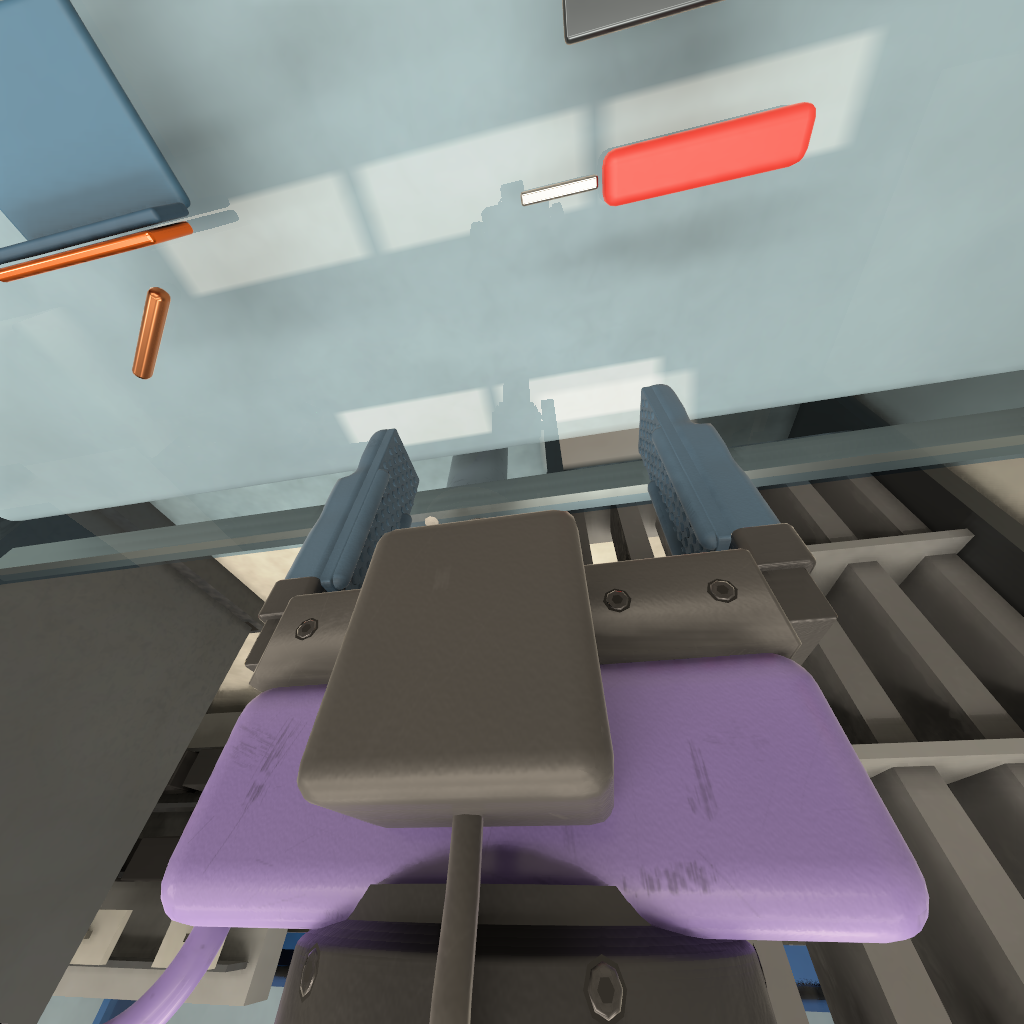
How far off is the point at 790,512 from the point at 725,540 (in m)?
1.258

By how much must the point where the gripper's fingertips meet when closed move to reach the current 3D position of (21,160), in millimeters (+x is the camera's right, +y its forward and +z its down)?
(-337, 103, -209)

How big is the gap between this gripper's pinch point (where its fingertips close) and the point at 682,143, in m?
0.246

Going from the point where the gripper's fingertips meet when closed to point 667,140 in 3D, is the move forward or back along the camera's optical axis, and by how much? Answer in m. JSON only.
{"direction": "forward", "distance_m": 0.088}

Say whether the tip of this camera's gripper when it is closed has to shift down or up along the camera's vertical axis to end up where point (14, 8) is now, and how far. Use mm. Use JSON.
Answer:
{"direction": "up", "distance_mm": 254}

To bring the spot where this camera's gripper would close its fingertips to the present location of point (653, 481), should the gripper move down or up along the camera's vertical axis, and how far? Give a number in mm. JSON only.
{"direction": "down", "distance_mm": 19}

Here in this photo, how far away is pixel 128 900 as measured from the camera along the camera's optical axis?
2385mm

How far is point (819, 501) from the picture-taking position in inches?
40.67

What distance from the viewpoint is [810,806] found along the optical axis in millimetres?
44

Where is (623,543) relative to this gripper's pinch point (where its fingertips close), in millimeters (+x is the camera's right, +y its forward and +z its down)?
(324, 960, 122)

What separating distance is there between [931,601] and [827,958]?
731mm

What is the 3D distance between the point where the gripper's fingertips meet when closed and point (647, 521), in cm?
130.9

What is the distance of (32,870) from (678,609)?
7.657 ft

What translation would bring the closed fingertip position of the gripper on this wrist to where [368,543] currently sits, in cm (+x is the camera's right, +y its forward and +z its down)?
(-4.8, -3.5, 4.0)

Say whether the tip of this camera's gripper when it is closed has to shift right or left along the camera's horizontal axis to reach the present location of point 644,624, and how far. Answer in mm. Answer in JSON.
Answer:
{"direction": "right", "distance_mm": 19}

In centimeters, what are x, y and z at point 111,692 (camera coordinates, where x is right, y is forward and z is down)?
(-161.5, 153.4, 72.8)

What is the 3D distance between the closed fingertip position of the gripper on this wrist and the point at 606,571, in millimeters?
94

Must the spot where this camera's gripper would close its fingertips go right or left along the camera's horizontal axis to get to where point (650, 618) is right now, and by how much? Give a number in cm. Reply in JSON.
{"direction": "right", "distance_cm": 2.1}

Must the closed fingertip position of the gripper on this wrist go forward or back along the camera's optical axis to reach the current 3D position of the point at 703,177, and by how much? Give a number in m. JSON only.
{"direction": "forward", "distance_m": 0.098}

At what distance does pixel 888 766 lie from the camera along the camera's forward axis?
24.59 inches
